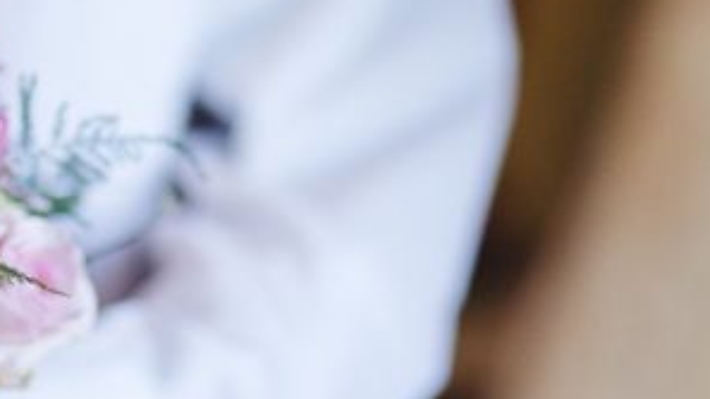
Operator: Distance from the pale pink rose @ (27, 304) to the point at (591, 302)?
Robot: Best guess: 475 mm.
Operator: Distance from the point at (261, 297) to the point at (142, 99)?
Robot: Best guess: 97 mm.
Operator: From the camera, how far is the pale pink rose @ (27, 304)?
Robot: It's about 608 mm away.
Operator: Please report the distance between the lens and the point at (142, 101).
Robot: It's 773 mm away.
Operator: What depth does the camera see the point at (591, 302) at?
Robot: About 985 mm from the camera.
